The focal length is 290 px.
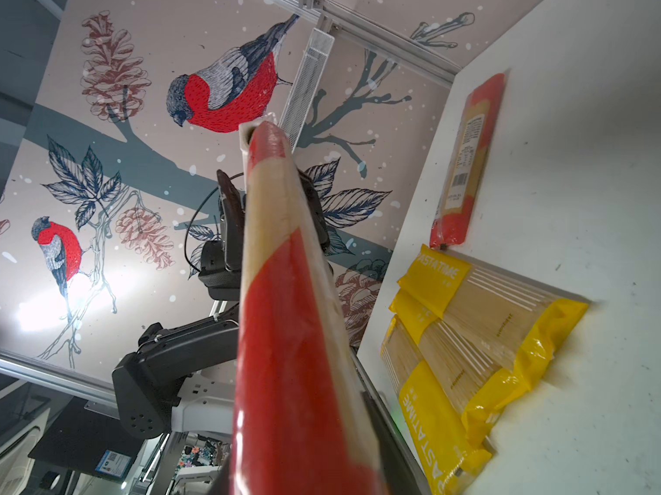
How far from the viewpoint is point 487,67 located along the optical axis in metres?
0.60

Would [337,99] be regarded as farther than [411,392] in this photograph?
Yes

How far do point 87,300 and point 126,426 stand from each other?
0.46 metres

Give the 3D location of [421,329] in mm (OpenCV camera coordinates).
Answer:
(139, 118, 469)

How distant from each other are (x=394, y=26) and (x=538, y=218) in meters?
0.60

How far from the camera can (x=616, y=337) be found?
253 millimetres

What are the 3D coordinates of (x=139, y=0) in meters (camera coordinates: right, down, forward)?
(-0.462, -0.561, 0.665)

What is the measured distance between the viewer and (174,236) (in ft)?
2.38

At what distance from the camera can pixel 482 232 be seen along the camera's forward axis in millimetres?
451

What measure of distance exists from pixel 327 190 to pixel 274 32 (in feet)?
1.30

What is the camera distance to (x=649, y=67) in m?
0.30

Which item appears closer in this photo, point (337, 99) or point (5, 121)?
point (337, 99)

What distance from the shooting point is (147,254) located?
718 millimetres

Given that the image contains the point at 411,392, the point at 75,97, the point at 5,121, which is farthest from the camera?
the point at 5,121

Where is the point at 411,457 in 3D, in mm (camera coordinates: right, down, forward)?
(18, 45, 69)

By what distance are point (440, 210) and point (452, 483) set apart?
0.37 metres

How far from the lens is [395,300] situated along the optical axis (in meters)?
0.58

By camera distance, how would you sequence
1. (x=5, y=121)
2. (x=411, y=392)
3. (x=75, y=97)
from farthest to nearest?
(x=5, y=121), (x=75, y=97), (x=411, y=392)

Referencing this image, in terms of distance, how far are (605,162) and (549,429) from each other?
0.811ft

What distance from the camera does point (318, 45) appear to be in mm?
659

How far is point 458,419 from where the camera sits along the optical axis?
347 millimetres

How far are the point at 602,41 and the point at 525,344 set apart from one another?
1.148ft

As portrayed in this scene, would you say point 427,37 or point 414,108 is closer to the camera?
point 427,37
